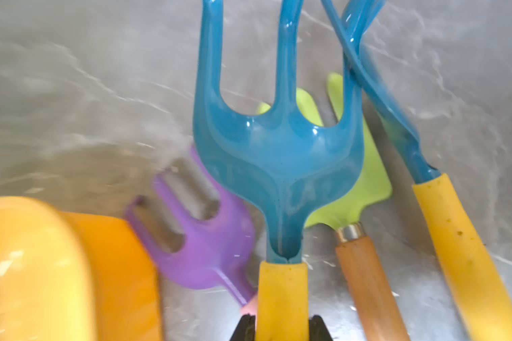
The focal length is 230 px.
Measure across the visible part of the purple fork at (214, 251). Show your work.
Actual span ≈ 11.0 cm
Edges: (153, 183), (253, 294)
Apparent span = √((253 − 153)² + (294 − 183)²) = 149 px
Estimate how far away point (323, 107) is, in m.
0.164
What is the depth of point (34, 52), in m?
0.203
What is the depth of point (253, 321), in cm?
9.0
